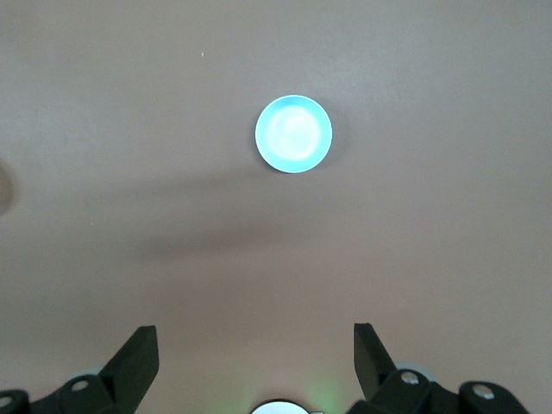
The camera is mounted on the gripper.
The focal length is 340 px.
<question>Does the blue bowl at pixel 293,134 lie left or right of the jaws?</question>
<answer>right</answer>
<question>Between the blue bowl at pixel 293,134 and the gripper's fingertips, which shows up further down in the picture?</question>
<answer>the gripper's fingertips</answer>
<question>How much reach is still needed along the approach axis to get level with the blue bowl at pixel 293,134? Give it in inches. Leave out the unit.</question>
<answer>16.5</answer>
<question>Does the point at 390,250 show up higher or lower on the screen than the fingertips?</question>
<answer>higher</answer>
